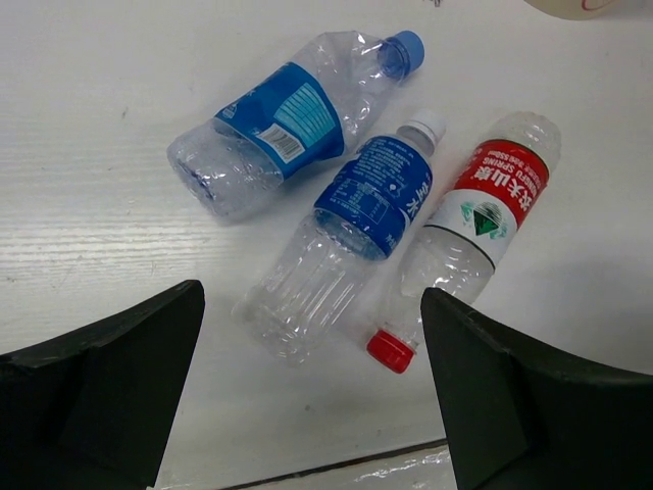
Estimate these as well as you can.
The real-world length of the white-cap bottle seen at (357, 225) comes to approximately 21.3cm.
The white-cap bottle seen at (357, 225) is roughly 6.2cm across.
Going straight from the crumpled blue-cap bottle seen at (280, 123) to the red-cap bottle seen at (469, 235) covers 15.0cm.
